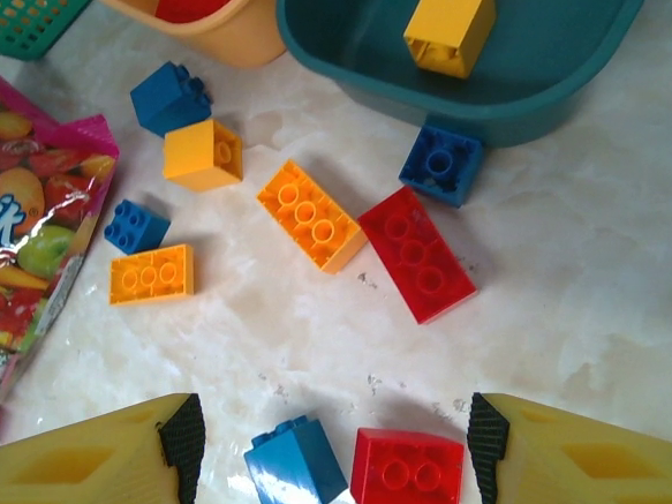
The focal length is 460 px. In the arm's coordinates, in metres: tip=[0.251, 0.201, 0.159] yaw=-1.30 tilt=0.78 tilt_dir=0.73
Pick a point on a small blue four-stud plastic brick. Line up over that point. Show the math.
Small blue four-stud plastic brick: at (294, 469)
Going straight down, the gripper lands at: (455, 379)
Gap right in the image ≈ -0.074 m
Gap up in the image ≈ -0.041 m
Image right, in the arm's axes = (cos(yaw), sin(yaw)) = (cos(-1.30), sin(-1.30)) = (0.267, -0.964)
Image up, in the arm's axes = (-sin(yaw), cos(yaw)) = (0.964, 0.267)
Move = gap right × image right + gap up × image up = -0.074 × (0.267, -0.964) + (-0.041) × (0.964, 0.267) = (-0.059, 0.060) m
Goal = tip + move = (0.251, 0.201) + (-0.059, 0.060) = (0.192, 0.261) m
Length of the move = √((-0.059)² + 0.060²) = 0.084 m
Lined up to begin with (within 0.02 m)? 0.084 ≥ 0.02, so no
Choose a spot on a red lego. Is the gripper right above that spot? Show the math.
Red lego: at (430, 279)
Going straight down, the gripper lands at: (455, 379)
Gap right in the image ≈ -0.005 m
Gap up in the image ≈ 0.048 m
Image right, in the arm's axes = (cos(yaw), sin(yaw)) = (cos(-1.30), sin(-1.30)) = (0.267, -0.964)
Image up, in the arm's axes = (-sin(yaw), cos(yaw)) = (0.964, 0.267)
Move = gap right × image right + gap up × image up = -0.005 × (0.267, -0.964) + 0.048 × (0.964, 0.267) = (0.045, 0.018) m
Goal = tip + move = (0.251, 0.201) + (0.045, 0.018) = (0.296, 0.219) m
Length of the move = √(0.045² + 0.018²) = 0.048 m
Lined up (within 0.02 m)? 0.048 ≥ 0.02, so no
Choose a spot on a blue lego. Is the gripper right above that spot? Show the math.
Blue lego: at (171, 100)
Going straight down, the gripper lands at: (455, 379)
Gap right in the image ≈ -0.166 m
Gap up in the image ≈ 0.176 m
Image right, in the arm's axes = (cos(yaw), sin(yaw)) = (cos(-1.30), sin(-1.30)) = (0.267, -0.964)
Image up, in the arm's axes = (-sin(yaw), cos(yaw)) = (0.964, 0.267)
Move = gap right × image right + gap up × image up = -0.166 × (0.267, -0.964) + 0.176 × (0.964, 0.267) = (0.125, 0.207) m
Goal = tip + move = (0.251, 0.201) + (0.125, 0.207) = (0.376, 0.408) m
Length of the move = √(0.125² + 0.207²) = 0.242 m
Lined up (within 0.02 m)? 0.242 ≥ 0.02, so no
